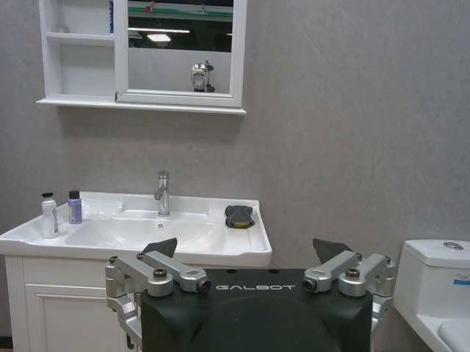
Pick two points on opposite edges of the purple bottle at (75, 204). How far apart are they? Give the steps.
Real span ≈ 12.3 cm
Edges: (75, 190), (75, 224)
Span in pixels = 224 - 190 = 34 px
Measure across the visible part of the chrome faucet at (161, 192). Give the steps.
Real span ≈ 19.1 cm
Edges: (161, 170), (162, 215)
Span in pixels = √((162 - 161)² + (215 - 170)²) = 45 px
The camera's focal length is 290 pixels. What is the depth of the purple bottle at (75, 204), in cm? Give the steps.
Distance = focal length × real span / span in pixels = 290 × 12.3 / 34 = 104.9 cm
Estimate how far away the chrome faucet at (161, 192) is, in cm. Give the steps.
Distance = focal length × real span / span in pixels = 290 × 19.1 / 45 = 123.1 cm
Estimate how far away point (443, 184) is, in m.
1.18
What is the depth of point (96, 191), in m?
1.24
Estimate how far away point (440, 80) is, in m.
1.09
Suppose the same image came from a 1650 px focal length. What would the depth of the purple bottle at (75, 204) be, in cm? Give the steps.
Distance = focal length × real span / span in pixels = 1650 × 12.3 / 34 = 596.9 cm
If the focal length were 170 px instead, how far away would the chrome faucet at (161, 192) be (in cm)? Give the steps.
Distance = focal length × real span / span in pixels = 170 × 19.1 / 45 = 72.2 cm
